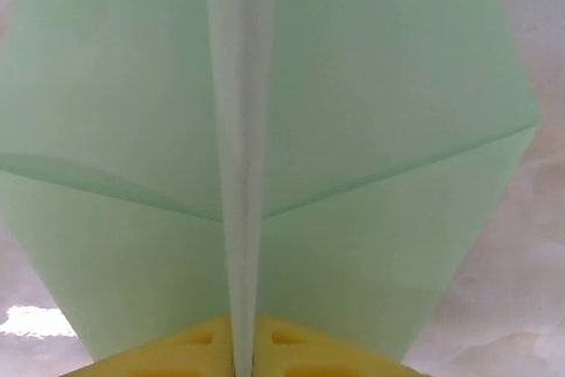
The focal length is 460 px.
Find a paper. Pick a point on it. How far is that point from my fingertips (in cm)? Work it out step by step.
Where the fingertips would meet: pixel (246, 335), depth ≈ 9.3 cm
Paper: pixel (259, 93), depth ≈ 9.2 cm
Forward = object depth - fingertip depth = 9.2 - 9.3 = -0.1 cm
Right of the fingertips ≈ 0.3 cm
Down from the fingertips ≈ -4.9 cm
Straight-line distance = √(forward² + right² + down²) = √((-0.1)² + 0.3² + (-4.9)²) = 4.9 cm
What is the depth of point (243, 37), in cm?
9.0
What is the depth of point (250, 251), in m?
0.096
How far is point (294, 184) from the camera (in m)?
0.094
